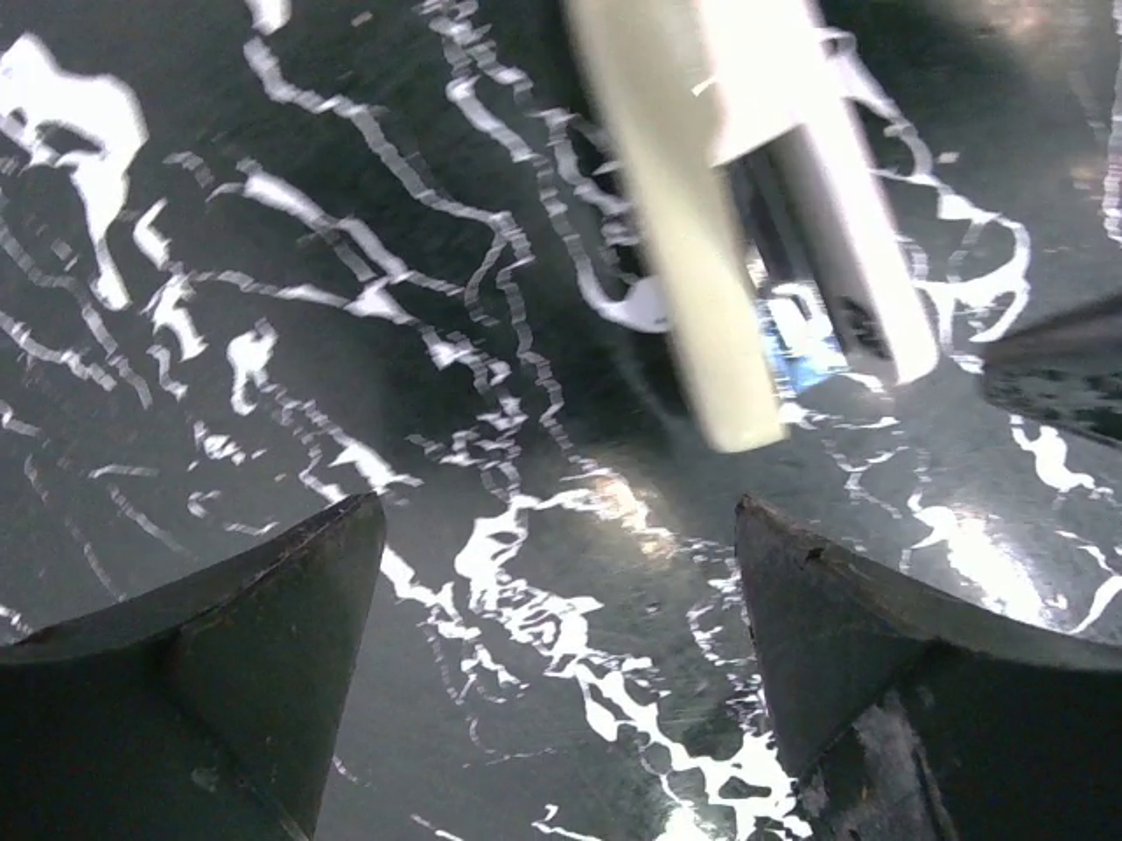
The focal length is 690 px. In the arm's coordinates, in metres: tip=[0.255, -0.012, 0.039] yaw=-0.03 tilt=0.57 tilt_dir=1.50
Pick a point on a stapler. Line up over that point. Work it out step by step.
Stapler: at (719, 104)
Going straight down, the gripper lands at: (553, 465)
Gap right in the picture ≈ 0.030 m
Gap up in the picture ≈ 0.082 m
Picture right, in the arm's axes = (cos(yaw), sin(yaw)) = (cos(-0.03), sin(-0.03)) = (1.000, -0.030)
Picture up, in the arm's axes = (-sin(yaw), cos(yaw)) = (0.030, 1.000)
Move = gap right * picture right + gap up * picture up = 0.030 * (1.000, -0.030) + 0.082 * (0.030, 1.000) = (0.032, 0.081) m
Goal = tip + move = (0.255, -0.012) + (0.032, 0.081) = (0.287, 0.069) m
Distance to move = sqrt(0.032^2 + 0.081^2) = 0.087 m
Lined up to begin with (within 0.02 m)? 0.087 >= 0.02, so no
